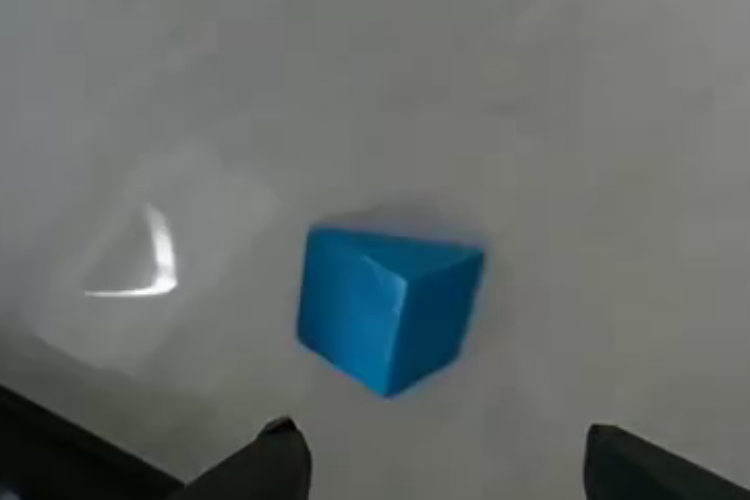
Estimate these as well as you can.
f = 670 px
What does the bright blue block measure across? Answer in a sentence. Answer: The bright blue block is approximately 1.7 inches in width.
